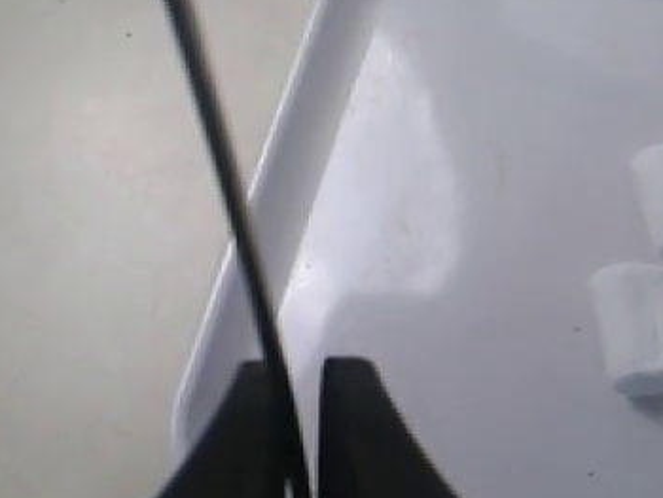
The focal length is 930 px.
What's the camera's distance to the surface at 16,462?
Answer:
253 mm
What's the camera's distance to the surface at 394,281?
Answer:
231 mm
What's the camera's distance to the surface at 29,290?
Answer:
266 mm
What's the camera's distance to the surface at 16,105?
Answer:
286 mm
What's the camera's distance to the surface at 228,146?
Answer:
257 mm
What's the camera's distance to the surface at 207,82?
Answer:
264 mm
